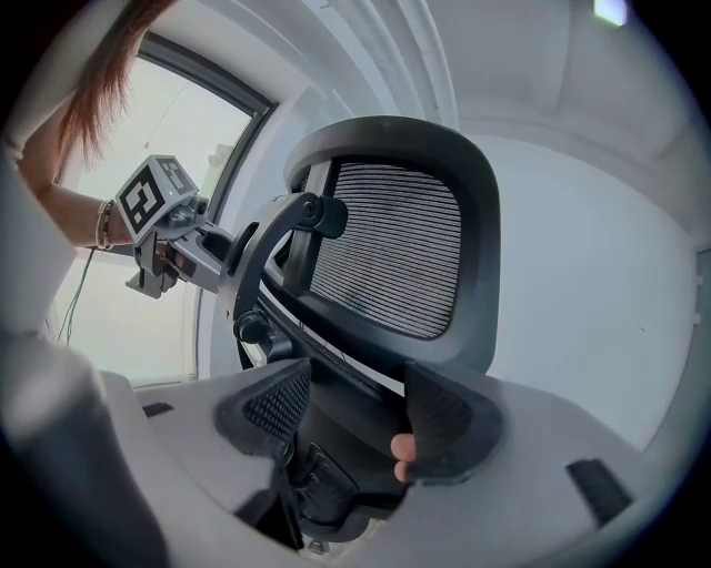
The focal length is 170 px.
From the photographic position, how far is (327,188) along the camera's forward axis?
12.1 cm

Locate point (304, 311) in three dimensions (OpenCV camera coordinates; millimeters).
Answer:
(-37, 22, 117)

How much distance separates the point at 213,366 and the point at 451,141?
0.978 m

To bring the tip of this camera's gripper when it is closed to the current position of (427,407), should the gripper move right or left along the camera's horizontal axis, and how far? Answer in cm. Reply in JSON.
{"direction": "right", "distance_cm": 4.0}

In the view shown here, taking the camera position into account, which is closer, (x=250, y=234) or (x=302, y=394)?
(x=302, y=394)

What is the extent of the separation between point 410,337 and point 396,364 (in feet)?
0.061

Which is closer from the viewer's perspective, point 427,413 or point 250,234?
point 427,413

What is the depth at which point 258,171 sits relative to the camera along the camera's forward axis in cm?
51.8

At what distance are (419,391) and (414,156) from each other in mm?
144

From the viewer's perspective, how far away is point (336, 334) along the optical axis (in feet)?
0.351

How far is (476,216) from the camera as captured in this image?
0.321 feet

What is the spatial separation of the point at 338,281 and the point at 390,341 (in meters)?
0.054

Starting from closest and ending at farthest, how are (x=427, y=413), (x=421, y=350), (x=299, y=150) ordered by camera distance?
(x=427, y=413), (x=421, y=350), (x=299, y=150)

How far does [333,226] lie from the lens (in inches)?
4.65

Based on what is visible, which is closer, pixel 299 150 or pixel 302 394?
pixel 302 394

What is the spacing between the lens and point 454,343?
0.094 m

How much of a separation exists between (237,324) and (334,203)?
10.9cm

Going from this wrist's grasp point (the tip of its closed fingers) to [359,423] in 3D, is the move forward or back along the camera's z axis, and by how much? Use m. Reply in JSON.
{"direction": "back", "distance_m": 0.024}

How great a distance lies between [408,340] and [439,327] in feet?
0.076

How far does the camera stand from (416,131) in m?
0.094

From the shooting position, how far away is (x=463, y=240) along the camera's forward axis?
0.099 meters

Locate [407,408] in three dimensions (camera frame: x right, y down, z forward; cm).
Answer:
(2.8, 7.2, 7.8)

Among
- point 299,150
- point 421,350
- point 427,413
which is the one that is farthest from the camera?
point 299,150

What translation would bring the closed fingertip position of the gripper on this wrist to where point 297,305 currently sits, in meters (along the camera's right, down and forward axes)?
(-0.037, -0.035, 0.013)

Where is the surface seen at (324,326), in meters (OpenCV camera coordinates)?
(-0.022, 0.031, 0.110)

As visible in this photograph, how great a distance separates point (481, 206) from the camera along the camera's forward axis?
9.7 cm

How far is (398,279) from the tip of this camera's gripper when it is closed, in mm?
65
